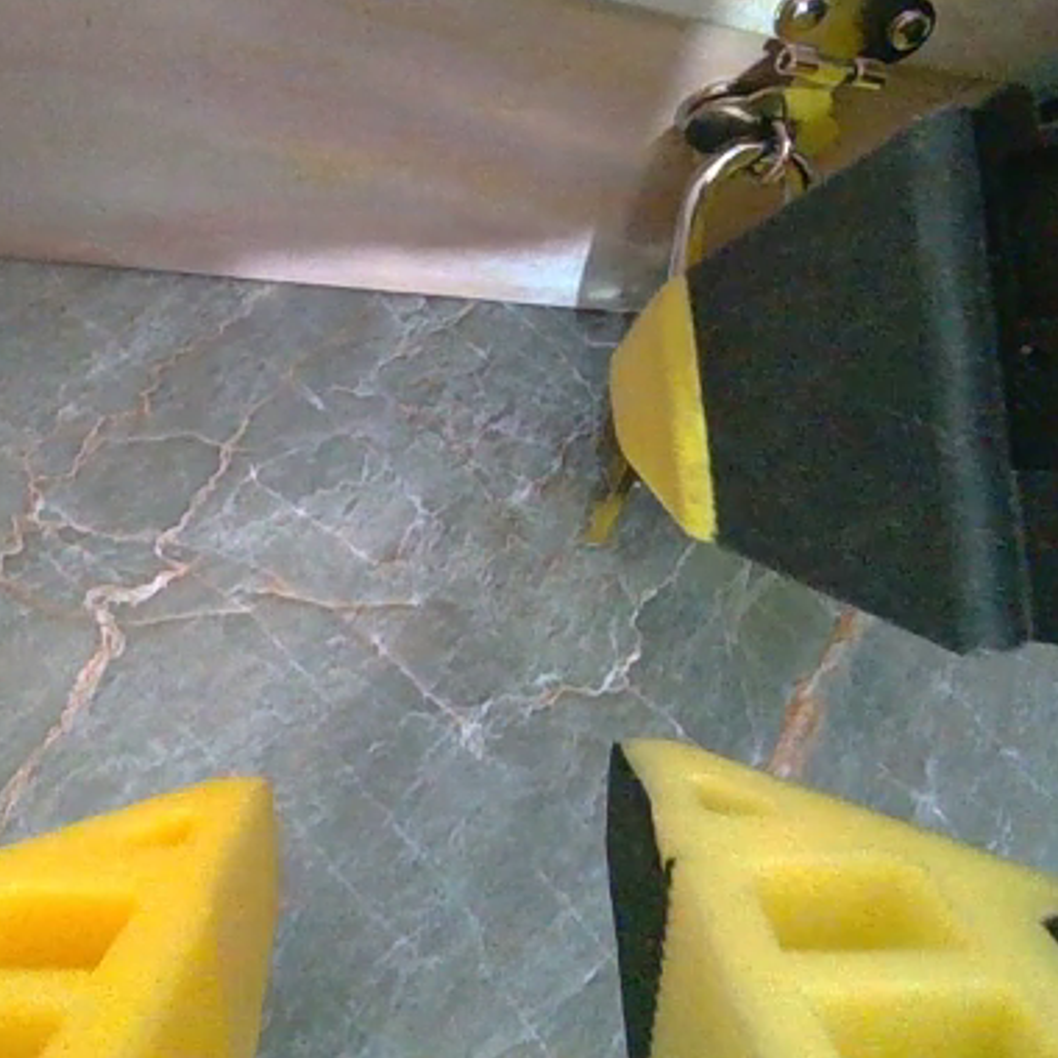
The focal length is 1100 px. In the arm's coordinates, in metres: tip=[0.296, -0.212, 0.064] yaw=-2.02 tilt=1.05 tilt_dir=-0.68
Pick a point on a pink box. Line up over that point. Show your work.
Pink box: pixel (246, 87)
Spot straight below the gripper: (287, 884)
Error right in the picture ≈ -0.022 m
Error up in the picture ≈ 0.087 m
Picture right, in the arm's axes = (cos(yaw), sin(yaw)) = (cos(-2.02), sin(-2.02)) = (-0.434, -0.901)
Picture up, in the arm's axes = (-sin(yaw), cos(yaw)) = (0.901, -0.434)
Move = error right · picture right + error up · picture up = -0.022 · (-0.434, -0.901) + 0.087 · (0.901, -0.434) = (0.088, -0.018) m
Goal = tip + move = (0.296, -0.212) + (0.088, -0.018) = (0.384, -0.230) m
Length of the move = √(0.088² + (-0.018)²) = 0.090 m
Lined up to begin with (within 0.02 m)? 0.090 ≥ 0.02, so no
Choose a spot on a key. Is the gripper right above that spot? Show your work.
Key: pixel (608, 510)
Spot straight below the gripper: (287, 884)
Error right in the picture ≈ 0.050 m
Error up in the picture ≈ 0.059 m
Picture right, in the arm's axes = (cos(yaw), sin(yaw)) = (cos(-2.02), sin(-2.02)) = (-0.434, -0.901)
Picture up, in the arm's axes = (-sin(yaw), cos(yaw)) = (0.901, -0.434)
Move = error right · picture right + error up · picture up = 0.050 · (-0.434, -0.901) + 0.059 · (0.901, -0.434) = (0.031, -0.071) m
Goal = tip + move = (0.296, -0.212) + (0.031, -0.071) = (0.327, -0.283) m
Length of the move = √(0.031² + (-0.071)²) = 0.077 m
Lined up (within 0.02 m)? 0.077 ≥ 0.02, so no
